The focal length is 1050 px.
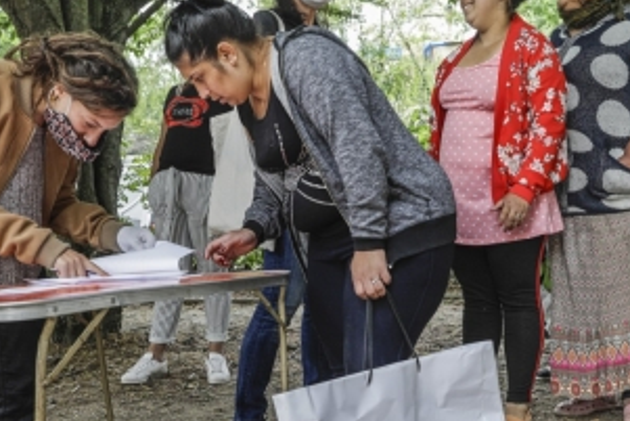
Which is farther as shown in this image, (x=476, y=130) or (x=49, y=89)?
(x=476, y=130)

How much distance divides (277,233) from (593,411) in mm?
1778

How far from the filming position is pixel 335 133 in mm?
2689

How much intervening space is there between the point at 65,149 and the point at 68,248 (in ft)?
1.11

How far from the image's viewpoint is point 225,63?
282 cm

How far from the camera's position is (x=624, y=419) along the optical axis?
4.03 meters

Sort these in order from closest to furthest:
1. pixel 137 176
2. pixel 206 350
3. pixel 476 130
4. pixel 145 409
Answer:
pixel 476 130, pixel 145 409, pixel 206 350, pixel 137 176

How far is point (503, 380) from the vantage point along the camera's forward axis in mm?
5287

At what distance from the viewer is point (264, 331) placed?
153 inches

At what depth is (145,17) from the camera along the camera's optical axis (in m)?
8.08

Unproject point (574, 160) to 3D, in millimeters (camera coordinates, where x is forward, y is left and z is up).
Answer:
(4059, -1012, 196)

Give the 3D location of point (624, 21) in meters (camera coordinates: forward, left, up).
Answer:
(4.05, -1.20, 0.73)

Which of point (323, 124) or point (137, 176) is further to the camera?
point (137, 176)

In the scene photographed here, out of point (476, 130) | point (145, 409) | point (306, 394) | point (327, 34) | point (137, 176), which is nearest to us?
point (306, 394)

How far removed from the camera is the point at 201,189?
5592mm

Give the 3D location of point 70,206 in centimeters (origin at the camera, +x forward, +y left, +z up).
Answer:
(352, 81, 1)

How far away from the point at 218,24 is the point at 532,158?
4.59 ft

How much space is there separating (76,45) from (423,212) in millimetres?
1107

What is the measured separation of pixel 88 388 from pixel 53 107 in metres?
2.97

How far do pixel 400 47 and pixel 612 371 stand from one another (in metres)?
19.5

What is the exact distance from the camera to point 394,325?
284cm

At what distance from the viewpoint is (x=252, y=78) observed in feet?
9.43
